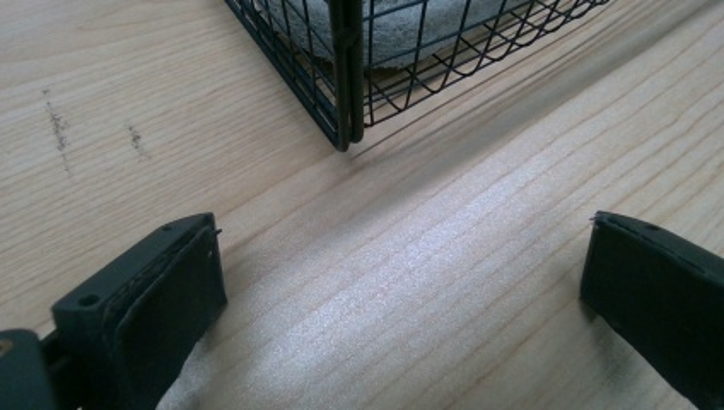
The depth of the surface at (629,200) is 10.9 cm.
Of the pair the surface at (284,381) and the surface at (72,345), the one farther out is the surface at (284,381).
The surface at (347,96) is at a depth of 8.6 cm.
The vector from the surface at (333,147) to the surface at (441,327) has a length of 6.2 cm.
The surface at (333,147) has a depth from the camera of 11.8 cm.
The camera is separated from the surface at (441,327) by 9.3 cm.
